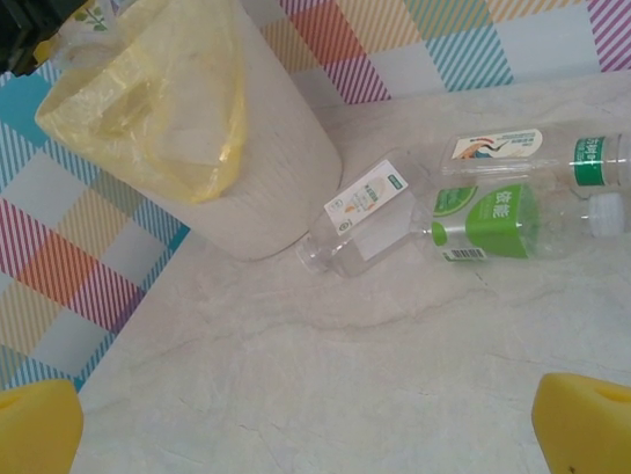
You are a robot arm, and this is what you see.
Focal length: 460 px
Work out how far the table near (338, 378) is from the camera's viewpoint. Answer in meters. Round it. 0.43
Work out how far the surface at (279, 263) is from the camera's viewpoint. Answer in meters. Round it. 0.58
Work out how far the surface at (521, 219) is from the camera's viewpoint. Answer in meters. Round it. 0.36
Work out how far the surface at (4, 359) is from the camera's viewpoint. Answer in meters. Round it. 0.65
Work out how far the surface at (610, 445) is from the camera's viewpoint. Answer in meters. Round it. 0.07
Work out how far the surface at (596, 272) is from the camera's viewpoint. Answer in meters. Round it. 0.36
